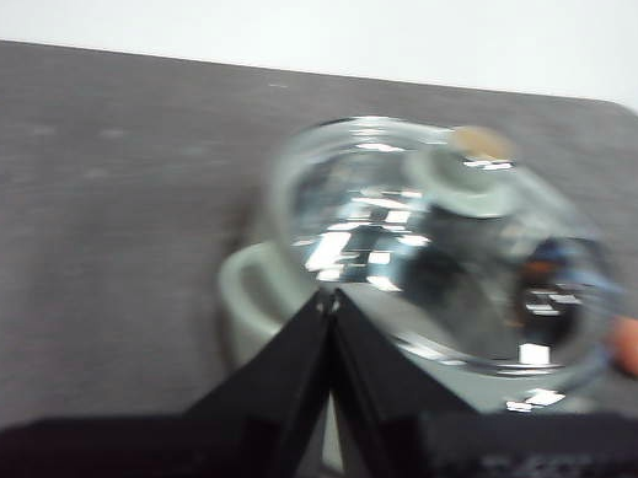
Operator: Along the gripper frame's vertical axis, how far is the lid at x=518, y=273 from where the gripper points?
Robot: down: 134 mm
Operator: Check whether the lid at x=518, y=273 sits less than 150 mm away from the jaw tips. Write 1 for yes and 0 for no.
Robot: 0
